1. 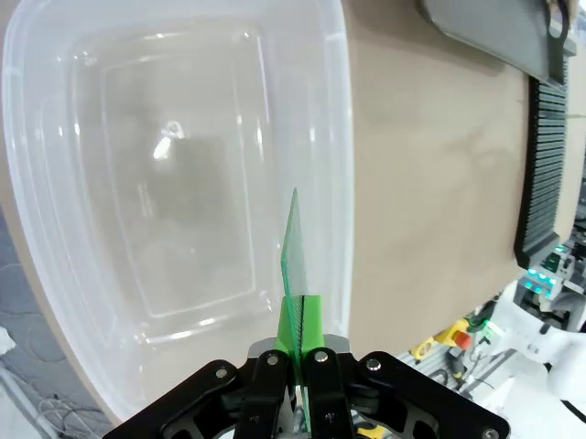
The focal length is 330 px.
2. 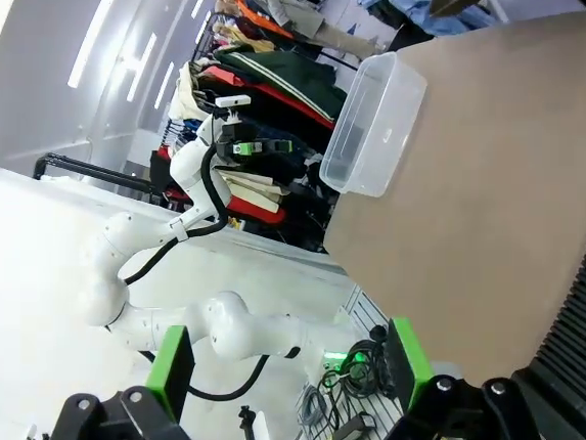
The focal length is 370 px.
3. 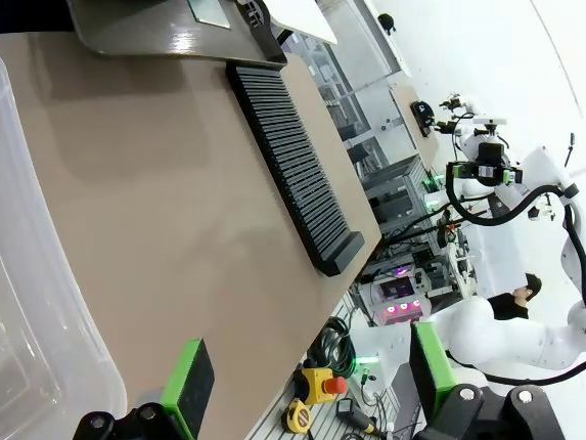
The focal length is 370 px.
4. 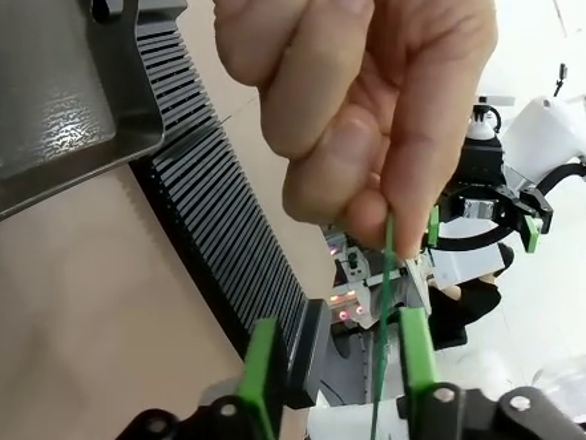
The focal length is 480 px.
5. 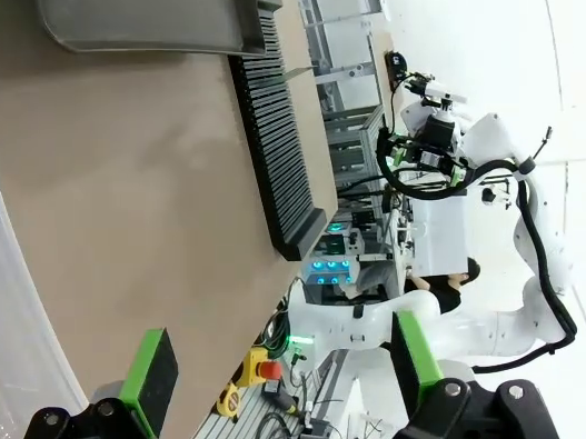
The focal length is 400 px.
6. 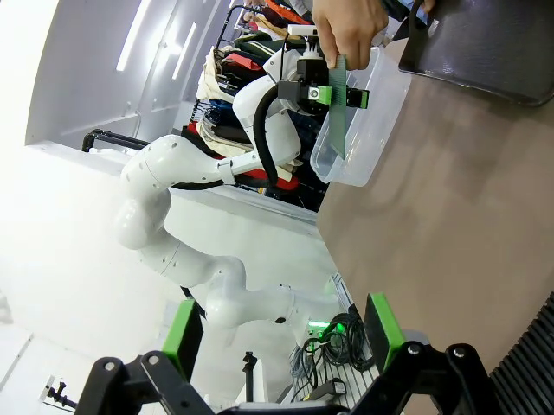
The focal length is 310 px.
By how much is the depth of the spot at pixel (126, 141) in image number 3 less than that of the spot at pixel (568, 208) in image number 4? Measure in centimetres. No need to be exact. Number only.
373
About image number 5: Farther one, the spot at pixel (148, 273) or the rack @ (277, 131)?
rack @ (277, 131)
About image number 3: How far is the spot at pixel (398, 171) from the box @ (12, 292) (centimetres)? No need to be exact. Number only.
272
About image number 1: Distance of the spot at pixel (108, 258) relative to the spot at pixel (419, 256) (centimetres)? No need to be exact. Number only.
39
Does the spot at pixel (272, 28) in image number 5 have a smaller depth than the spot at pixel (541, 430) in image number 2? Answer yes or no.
no
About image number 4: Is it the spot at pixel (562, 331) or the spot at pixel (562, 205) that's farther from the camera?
spot at pixel (562, 205)
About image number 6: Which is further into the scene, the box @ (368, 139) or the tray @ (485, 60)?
box
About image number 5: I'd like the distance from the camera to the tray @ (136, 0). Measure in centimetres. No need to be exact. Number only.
39
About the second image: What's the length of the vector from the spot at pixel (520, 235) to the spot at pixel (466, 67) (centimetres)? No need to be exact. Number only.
38
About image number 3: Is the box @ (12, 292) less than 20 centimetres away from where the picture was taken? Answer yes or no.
no
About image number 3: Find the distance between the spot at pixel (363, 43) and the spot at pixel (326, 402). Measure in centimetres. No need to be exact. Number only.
363
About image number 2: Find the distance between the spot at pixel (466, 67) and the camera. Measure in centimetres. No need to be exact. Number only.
63
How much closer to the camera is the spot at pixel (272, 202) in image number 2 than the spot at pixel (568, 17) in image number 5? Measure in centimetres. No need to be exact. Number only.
87
